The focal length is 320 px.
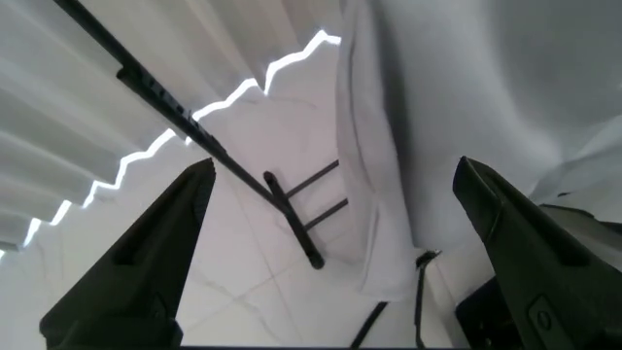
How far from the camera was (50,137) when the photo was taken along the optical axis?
1.13 m

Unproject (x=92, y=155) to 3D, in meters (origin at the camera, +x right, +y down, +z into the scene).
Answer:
(-0.888, -0.089, 1.283)

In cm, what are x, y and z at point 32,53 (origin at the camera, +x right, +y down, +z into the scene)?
(-82.6, -36.7, 93.1)

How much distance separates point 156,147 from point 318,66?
2.625 feet

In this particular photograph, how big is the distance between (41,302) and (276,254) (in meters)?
0.99

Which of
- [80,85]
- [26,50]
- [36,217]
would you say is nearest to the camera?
[26,50]

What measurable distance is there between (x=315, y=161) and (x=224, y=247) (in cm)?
45.1

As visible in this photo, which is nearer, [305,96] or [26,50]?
[26,50]

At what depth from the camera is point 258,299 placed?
3.311 feet

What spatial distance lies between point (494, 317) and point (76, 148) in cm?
146.3

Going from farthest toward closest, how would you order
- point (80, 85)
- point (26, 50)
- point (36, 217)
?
1. point (36, 217)
2. point (80, 85)
3. point (26, 50)

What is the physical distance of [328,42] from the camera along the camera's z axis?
140.9 cm

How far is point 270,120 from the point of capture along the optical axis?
1317mm

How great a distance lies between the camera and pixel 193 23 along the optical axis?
111.2 cm

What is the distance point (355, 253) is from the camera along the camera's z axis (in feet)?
3.24

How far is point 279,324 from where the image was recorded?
0.96 metres

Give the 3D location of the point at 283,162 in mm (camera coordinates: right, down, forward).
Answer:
(-98, -53, 1211)

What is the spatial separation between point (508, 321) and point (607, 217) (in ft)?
1.60

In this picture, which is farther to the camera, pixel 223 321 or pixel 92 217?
pixel 92 217

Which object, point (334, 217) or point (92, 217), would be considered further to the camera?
point (92, 217)

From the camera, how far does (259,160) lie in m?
1.25

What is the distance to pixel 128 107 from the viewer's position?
121.1cm

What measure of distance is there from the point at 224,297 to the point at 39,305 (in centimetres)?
80.4
